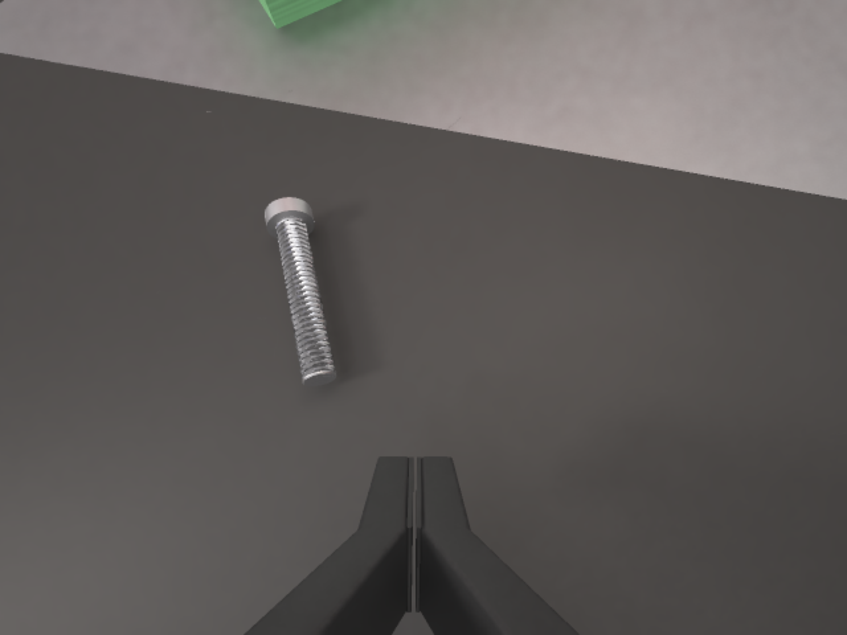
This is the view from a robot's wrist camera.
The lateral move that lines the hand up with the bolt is 0.041 m to the left.
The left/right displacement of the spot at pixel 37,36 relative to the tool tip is 0.234 m to the left.
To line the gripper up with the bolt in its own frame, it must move 0.028 m up.
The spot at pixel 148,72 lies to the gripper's left.
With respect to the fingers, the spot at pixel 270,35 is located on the left.
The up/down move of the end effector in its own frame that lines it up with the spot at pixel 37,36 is 0.139 m up.
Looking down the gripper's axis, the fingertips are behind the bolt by 0.072 m.
